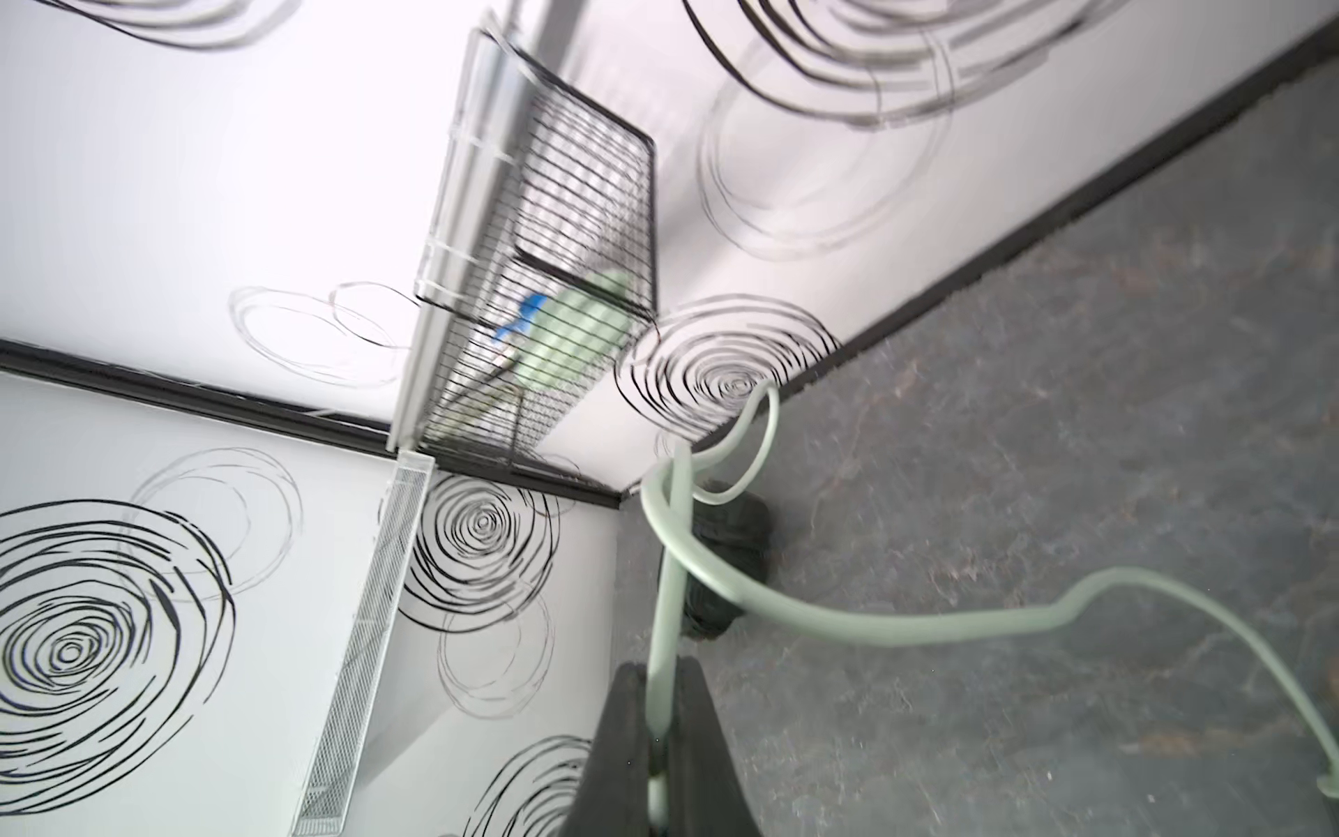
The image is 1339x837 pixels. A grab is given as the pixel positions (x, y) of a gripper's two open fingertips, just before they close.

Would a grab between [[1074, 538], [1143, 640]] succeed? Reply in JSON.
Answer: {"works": false, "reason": "off_balance"}

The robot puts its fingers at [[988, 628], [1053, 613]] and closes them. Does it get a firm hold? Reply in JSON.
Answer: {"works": false, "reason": "too_narrow"}

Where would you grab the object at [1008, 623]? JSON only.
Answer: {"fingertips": [[1013, 591], [1045, 654]]}

